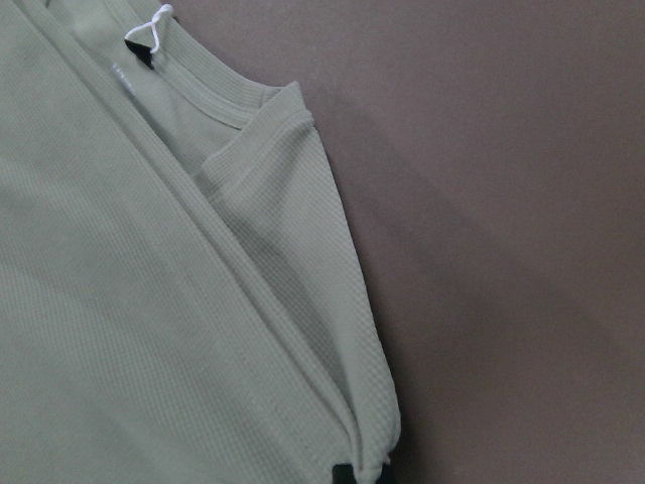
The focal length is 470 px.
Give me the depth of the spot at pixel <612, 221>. 20.7 cm.
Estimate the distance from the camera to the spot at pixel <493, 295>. 21.0 cm.
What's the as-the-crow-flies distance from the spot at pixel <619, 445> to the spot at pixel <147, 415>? 20.6 cm.
